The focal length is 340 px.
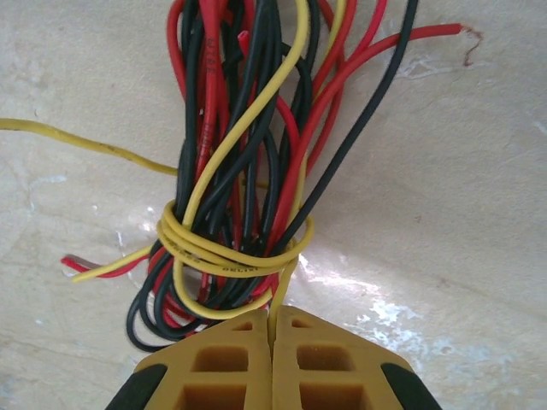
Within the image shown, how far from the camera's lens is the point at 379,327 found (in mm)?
142

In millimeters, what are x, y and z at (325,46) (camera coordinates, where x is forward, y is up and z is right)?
(120, 56, 19)

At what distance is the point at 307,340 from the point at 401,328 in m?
0.085

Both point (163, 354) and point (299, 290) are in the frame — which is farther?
point (299, 290)

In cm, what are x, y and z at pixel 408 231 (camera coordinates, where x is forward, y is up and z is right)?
(13.1, -1.1, 5.3)

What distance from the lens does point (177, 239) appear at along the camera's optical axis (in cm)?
9.9

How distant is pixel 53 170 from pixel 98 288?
0.059m

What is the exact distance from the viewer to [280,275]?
116 millimetres

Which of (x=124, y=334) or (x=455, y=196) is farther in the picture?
(x=124, y=334)

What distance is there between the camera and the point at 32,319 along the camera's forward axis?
0.172 meters

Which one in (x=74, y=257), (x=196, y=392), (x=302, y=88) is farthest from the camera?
(x=74, y=257)

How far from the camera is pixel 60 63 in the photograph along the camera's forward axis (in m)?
0.138

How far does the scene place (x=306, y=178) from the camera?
0.431ft

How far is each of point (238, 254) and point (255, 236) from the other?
16 mm

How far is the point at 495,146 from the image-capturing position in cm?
11.9

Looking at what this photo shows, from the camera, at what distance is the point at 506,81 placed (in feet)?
0.374
